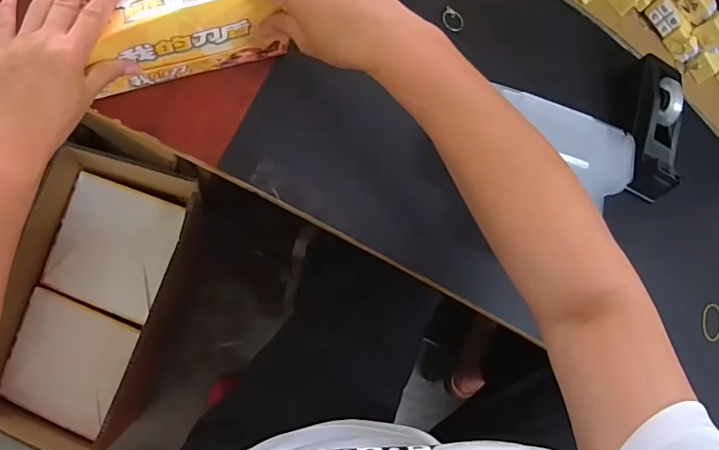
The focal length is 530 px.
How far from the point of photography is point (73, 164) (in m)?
0.769

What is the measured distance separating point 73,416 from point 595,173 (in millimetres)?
792

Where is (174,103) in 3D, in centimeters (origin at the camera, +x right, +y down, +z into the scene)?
(-17.0, -11.7, 47.0)

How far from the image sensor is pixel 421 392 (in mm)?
1201

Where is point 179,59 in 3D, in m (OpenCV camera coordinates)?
(-0.153, -0.147, 0.433)

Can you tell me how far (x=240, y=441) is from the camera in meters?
0.536

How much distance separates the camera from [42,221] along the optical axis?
0.726 meters

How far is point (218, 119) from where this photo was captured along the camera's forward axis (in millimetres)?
475

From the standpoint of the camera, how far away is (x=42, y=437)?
0.605 metres

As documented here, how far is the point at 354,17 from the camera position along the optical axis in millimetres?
337

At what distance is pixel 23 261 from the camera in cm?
71.1

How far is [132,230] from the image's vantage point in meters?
0.797

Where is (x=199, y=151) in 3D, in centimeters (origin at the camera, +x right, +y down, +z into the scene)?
(-14.3, -6.7, 46.2)
